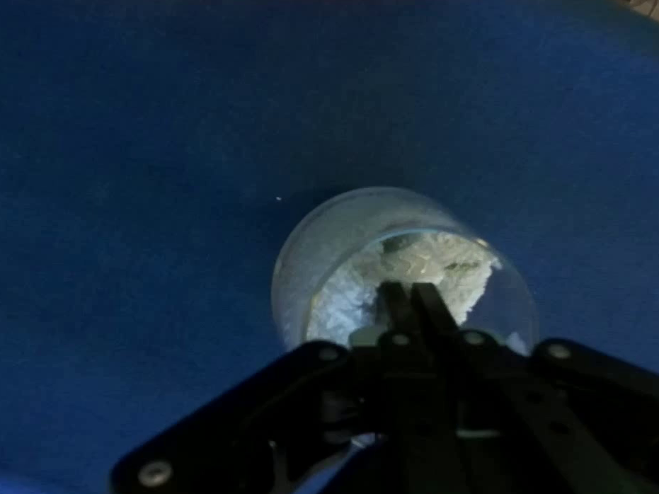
Would you say point 473,95 or the cloth at pixel 459,266 is farther from the camera?
=> Point 473,95
Would you say point 644,281 or the cup at pixel 313,256 is farther from the camera?
=> Point 644,281
Would you say point 433,265 or point 58,188 is farther from the camera?
=> Point 58,188
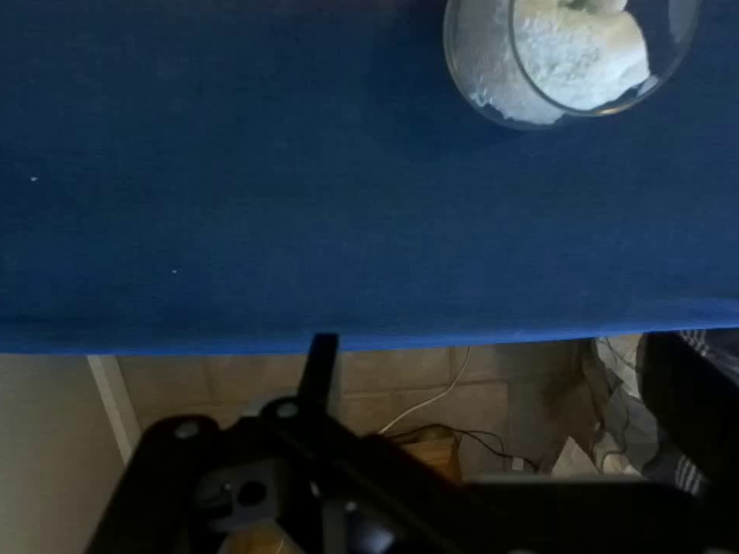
Would you say the cup at pixel 675,54 or point 13,146 is farther from the camera?
=> Point 13,146
Would you say the cloth at pixel 582,61 or point 50,435 is farther from the camera?
=> Point 50,435
Would you say point 333,381 or point 202,304 is farther from the camera?
=> Point 202,304
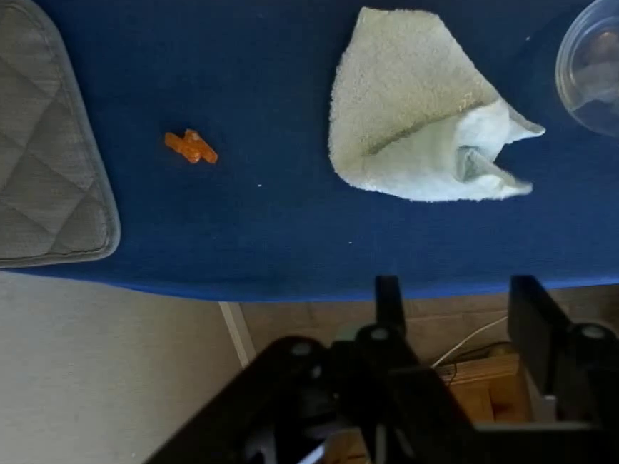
Would you say point 69,391 or point 596,190 is farther from the camera?
=> Point 69,391
